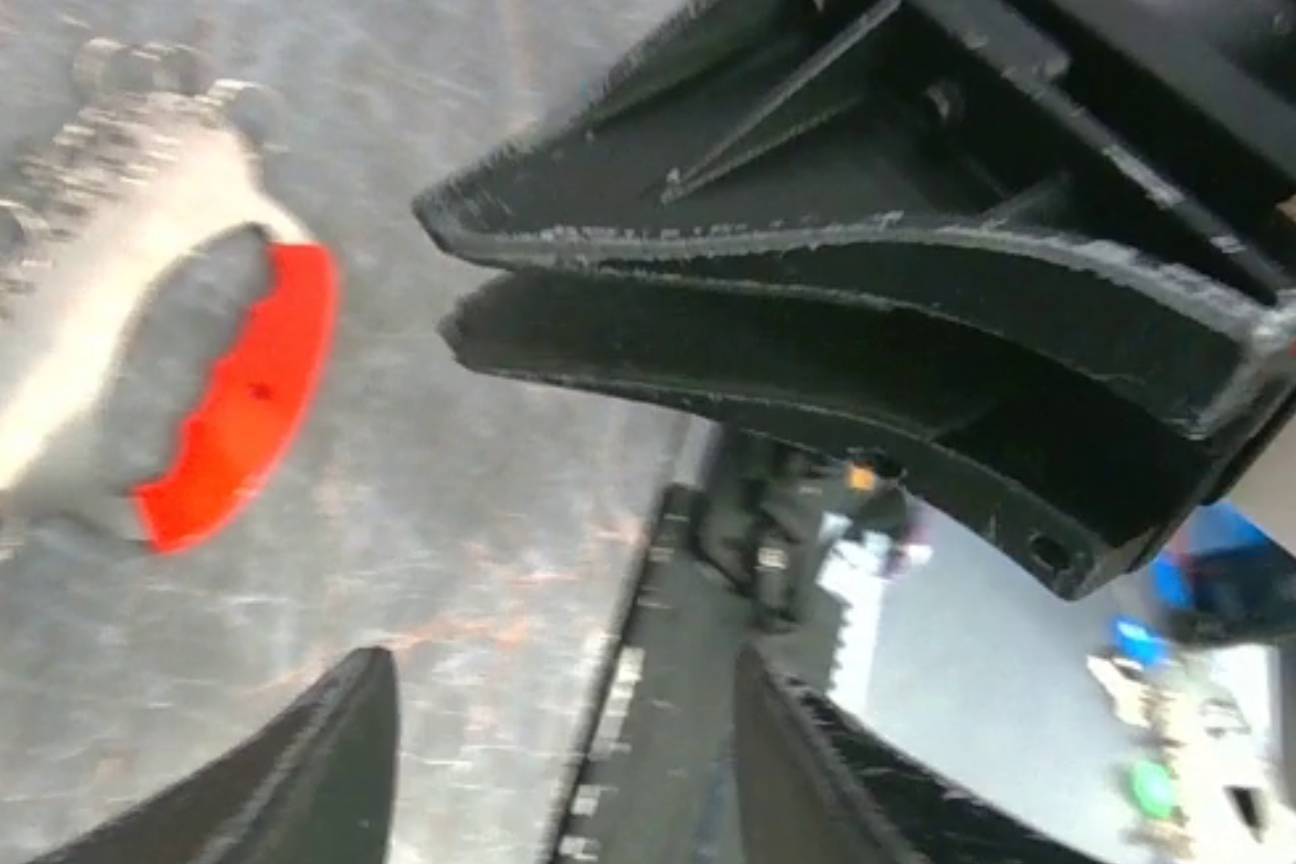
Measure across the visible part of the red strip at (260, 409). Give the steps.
Real size ≈ 2.8 cm
Edge pixels: (211, 382), (296, 429)
Size in the image = √((296 - 211)² + (429 - 382)²) = 97 px
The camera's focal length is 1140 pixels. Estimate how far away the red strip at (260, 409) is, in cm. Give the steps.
Depth = focal length · real size / size in the image = 1140 · 2.8 / 97 = 32.9 cm
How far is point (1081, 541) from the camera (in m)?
0.184
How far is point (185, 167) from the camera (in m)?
0.348
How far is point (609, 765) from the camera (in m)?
0.407
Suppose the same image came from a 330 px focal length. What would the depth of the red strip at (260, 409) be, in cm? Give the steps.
Depth = focal length · real size / size in the image = 330 · 2.8 / 97 = 9.5 cm
